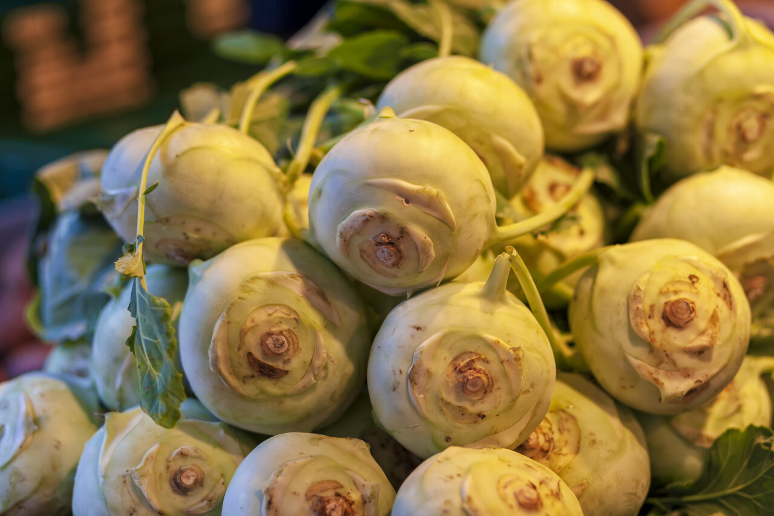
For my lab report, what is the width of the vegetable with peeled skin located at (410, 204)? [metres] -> Best guess: 0.079 m.
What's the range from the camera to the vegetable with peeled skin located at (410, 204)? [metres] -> Approximately 0.393 m.
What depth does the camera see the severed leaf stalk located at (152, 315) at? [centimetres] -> Depth: 39.9 cm.
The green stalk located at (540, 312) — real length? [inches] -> 2.6 in, roughly.
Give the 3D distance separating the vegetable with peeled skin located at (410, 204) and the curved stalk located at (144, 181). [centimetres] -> 13.4 cm or so.
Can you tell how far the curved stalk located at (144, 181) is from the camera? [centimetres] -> About 42.7 cm.
